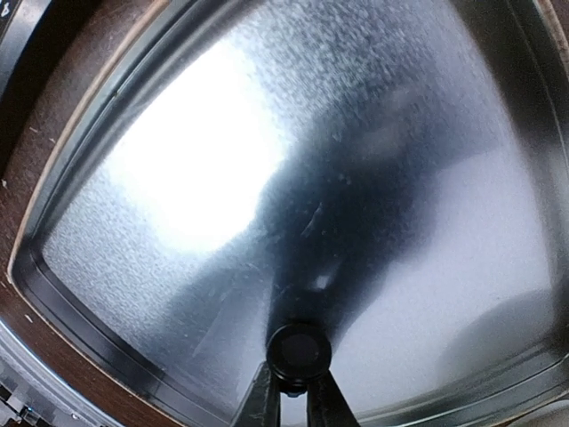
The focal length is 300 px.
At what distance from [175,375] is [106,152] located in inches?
3.88

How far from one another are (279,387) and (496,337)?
7.1cm

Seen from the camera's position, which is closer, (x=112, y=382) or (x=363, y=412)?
(x=363, y=412)

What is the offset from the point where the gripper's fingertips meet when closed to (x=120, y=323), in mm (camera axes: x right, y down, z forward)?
(-67, -11, 7)

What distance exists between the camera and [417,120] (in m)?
0.051

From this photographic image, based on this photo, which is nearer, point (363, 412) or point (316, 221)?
point (316, 221)

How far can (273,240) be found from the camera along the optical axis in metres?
0.069

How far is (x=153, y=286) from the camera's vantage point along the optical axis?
0.084 metres

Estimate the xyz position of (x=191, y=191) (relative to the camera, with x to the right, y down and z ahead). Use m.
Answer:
(-0.022, -0.004, 0.065)

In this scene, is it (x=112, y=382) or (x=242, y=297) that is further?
(x=112, y=382)

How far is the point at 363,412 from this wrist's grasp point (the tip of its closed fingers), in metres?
0.044

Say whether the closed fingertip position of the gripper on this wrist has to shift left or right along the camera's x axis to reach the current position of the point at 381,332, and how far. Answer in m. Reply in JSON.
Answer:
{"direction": "right", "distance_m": 0.025}

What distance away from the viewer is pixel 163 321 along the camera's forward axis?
0.092 meters

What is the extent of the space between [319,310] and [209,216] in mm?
38

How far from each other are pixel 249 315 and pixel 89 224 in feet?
0.180

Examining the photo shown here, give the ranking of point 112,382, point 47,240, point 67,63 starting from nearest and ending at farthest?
point 67,63
point 47,240
point 112,382

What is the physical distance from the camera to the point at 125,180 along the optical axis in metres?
0.067

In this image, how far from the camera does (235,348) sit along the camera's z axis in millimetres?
92

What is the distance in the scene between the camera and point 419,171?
0.183 feet

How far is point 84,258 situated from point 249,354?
0.065 metres

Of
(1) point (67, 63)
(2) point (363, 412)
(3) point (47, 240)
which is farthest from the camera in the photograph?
(2) point (363, 412)

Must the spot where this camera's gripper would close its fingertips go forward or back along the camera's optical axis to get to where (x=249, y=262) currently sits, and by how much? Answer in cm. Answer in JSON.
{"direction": "back", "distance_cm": 1.9}

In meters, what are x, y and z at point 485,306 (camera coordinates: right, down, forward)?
(0.055, 0.027, 0.070)

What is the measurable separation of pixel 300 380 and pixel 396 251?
42 mm

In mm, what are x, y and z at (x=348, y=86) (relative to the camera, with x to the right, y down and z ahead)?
(11, -22, 50)

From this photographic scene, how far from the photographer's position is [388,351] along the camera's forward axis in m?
0.083

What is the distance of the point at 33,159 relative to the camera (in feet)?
0.227
